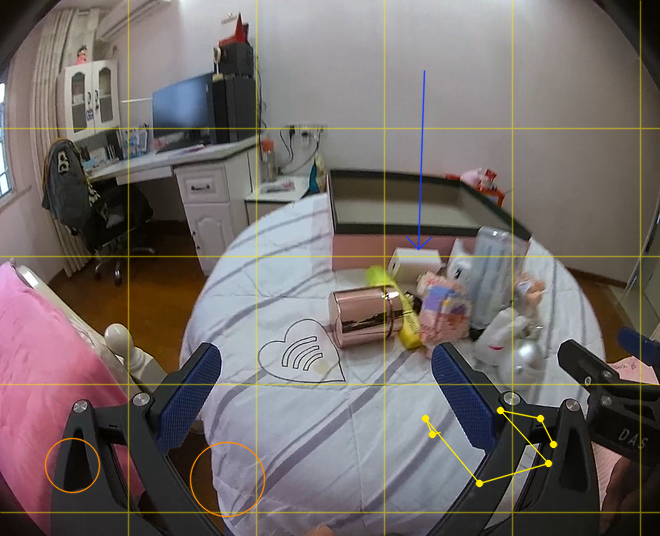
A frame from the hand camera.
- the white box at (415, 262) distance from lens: 25 cm
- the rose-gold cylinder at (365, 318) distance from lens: 18 cm
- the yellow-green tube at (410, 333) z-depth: 20 cm
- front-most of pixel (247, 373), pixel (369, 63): pixel (247, 373)
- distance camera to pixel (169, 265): 149 cm
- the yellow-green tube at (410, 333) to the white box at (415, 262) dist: 9 cm
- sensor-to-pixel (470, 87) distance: 98 cm
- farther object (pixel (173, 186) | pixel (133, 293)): pixel (173, 186)
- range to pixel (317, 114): 127 cm
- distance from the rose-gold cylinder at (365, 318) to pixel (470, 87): 157 cm
